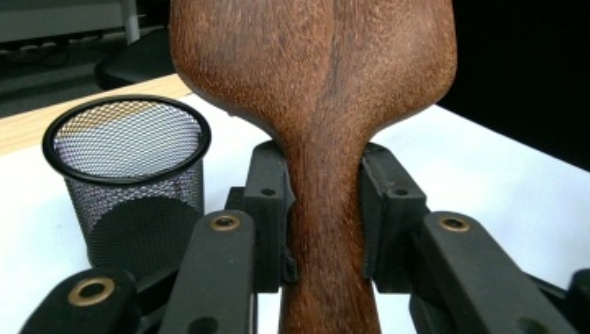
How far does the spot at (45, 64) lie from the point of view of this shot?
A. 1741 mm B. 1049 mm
A
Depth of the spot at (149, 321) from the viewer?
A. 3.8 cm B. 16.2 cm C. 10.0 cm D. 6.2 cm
D
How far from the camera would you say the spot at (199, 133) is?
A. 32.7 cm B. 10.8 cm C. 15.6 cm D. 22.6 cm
D
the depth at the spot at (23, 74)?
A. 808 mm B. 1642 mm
B
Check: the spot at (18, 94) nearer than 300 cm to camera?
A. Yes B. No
A
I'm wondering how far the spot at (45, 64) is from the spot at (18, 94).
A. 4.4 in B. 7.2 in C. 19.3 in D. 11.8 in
D
